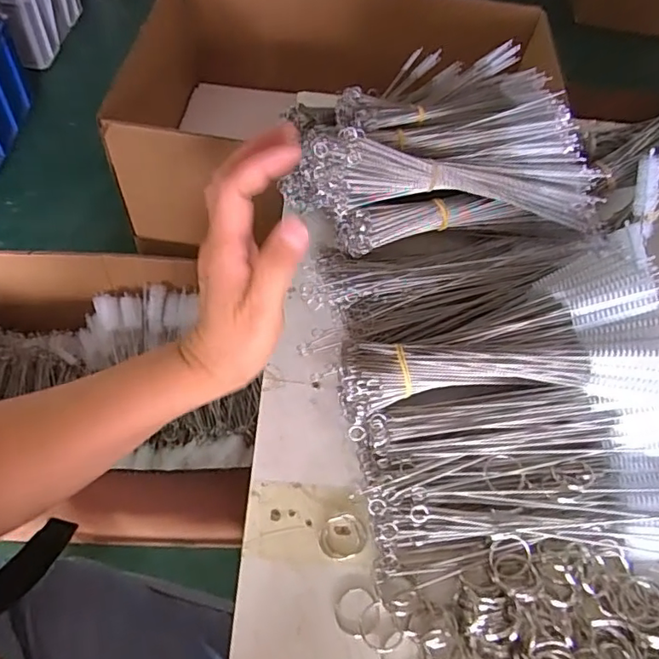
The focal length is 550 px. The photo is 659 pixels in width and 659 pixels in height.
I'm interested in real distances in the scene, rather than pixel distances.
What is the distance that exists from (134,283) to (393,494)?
0.618 meters

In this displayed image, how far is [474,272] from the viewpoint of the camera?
1.330 ft

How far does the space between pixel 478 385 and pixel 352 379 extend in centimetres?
8.5

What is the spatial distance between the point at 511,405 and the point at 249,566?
187mm

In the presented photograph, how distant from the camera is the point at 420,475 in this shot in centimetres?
33.8

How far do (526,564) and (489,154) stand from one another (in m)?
0.291

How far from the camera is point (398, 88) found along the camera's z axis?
53.8 centimetres

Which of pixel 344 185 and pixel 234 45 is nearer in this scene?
pixel 344 185

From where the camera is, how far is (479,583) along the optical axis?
31.6cm

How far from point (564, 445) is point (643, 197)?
0.721 ft

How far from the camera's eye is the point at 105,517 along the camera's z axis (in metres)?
0.765

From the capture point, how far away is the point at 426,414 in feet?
1.166

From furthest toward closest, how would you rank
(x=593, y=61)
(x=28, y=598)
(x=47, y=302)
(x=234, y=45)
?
(x=593, y=61), (x=234, y=45), (x=47, y=302), (x=28, y=598)

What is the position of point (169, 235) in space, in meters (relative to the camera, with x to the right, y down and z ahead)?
(-0.240, -0.141, 0.823)

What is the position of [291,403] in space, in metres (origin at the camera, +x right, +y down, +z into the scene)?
(-0.026, 0.051, 0.377)

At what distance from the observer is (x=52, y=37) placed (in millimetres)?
1755

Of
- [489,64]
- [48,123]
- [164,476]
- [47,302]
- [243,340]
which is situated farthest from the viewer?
[48,123]

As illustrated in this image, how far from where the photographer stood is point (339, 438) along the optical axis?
370 mm

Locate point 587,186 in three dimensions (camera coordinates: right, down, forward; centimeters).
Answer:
(20.0, -11.1, 42.6)

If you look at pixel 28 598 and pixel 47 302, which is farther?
pixel 47 302

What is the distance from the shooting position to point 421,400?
1.191ft

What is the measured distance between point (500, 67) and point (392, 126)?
0.166m
